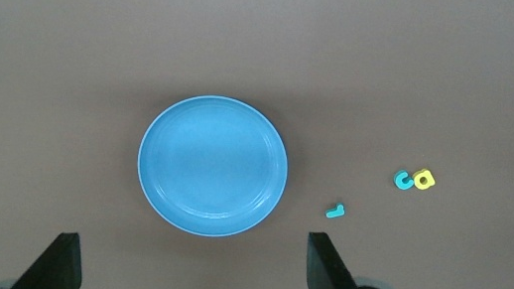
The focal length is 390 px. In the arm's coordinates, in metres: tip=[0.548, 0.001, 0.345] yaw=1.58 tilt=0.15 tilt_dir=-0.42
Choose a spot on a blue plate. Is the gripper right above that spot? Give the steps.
Blue plate: pixel (212, 156)
Spot straight below the gripper: (228, 82)
Offset right in the image ≈ -0.022 m
Offset up in the image ≈ -0.101 m
Image right, in the arm's axes = (cos(yaw), sin(yaw)) = (cos(1.58), sin(1.58)) = (-0.009, 1.000)
Image up, in the arm's axes = (-sin(yaw), cos(yaw)) = (-1.000, -0.009)
Move = offset right × image right + offset up × image up = -0.022 × (-0.009, 1.000) + (-0.101) × (-1.000, -0.009) = (0.101, -0.021) m
Goal = tip + move = (0.548, 0.001) + (0.101, -0.021) = (0.649, -0.020) m
Length of the move = √(0.101² + (-0.021)²) = 0.103 m
Lined up (within 0.02 m)? 0.103 ≥ 0.02, so no
